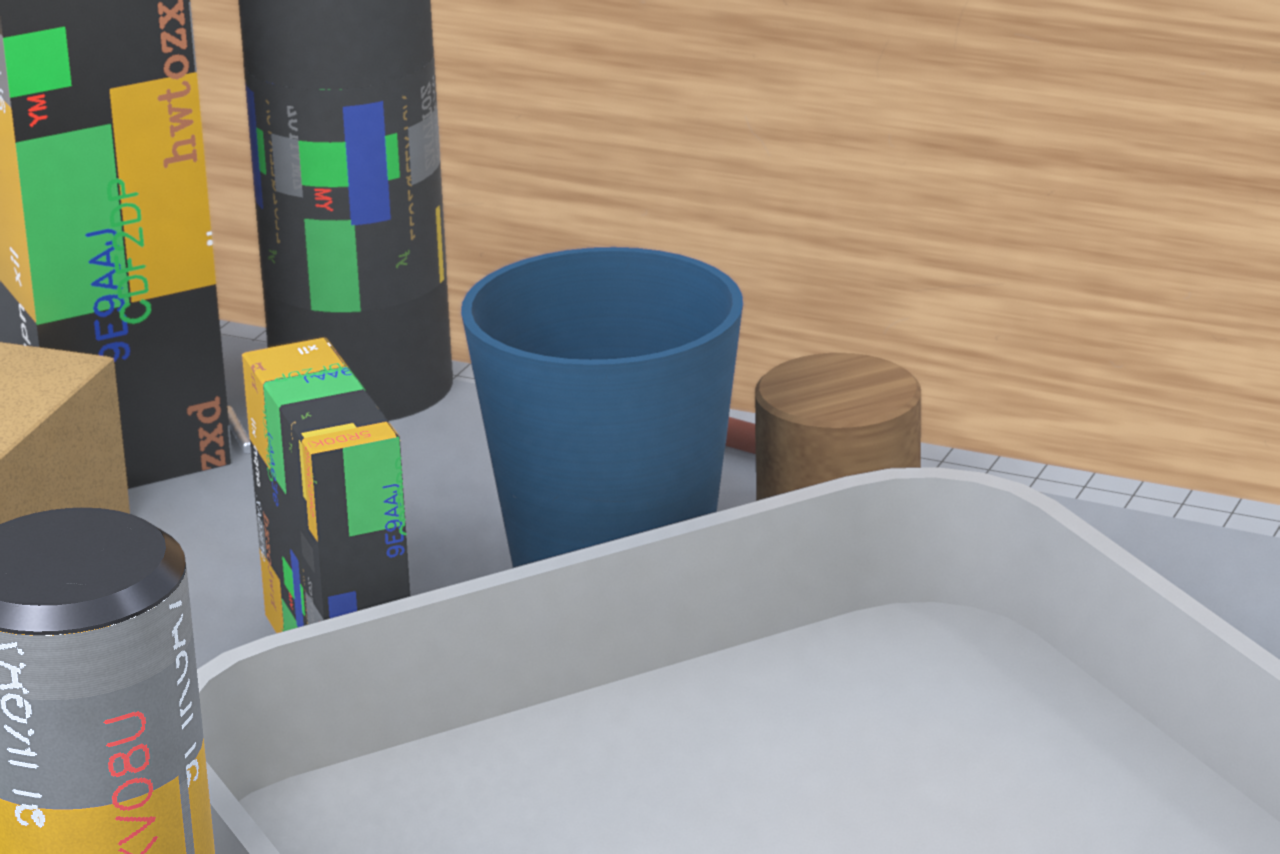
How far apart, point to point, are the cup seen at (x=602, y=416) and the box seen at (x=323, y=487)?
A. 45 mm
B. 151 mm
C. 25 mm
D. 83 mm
D. 83 mm
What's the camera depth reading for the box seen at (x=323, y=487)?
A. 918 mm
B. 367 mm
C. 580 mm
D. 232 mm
A. 918 mm
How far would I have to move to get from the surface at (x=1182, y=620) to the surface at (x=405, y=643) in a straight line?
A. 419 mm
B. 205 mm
B. 205 mm
